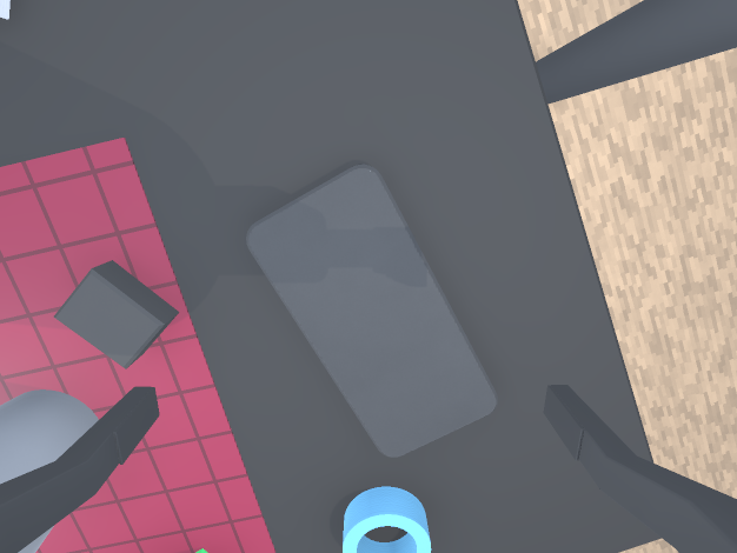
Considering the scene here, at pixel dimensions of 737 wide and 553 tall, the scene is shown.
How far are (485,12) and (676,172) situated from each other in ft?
3.219

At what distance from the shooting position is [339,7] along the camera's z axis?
0.170 metres

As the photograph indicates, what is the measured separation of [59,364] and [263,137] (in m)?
0.153

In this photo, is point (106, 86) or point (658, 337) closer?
point (106, 86)

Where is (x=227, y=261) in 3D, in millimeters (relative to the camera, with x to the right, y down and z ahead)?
(-66, -7, 198)

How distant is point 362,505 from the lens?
0.226 metres

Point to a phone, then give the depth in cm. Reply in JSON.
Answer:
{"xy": [373, 311], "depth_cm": 19.7}

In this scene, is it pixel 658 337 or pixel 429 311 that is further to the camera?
pixel 658 337

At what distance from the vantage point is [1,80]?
0.176m

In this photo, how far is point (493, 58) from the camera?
17.6 cm

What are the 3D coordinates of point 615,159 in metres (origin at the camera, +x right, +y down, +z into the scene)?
(0.536, -0.255, 0.907)

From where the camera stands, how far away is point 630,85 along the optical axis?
86.7 centimetres

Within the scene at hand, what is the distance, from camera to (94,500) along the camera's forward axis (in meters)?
0.233

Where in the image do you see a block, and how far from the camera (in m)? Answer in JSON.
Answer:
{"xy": [115, 313], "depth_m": 0.184}

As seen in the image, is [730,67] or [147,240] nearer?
[147,240]

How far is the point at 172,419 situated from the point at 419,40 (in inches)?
8.57

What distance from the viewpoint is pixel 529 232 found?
19.6cm

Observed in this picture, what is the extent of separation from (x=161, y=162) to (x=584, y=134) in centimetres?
93.2

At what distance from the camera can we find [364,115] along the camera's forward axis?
7.14 inches
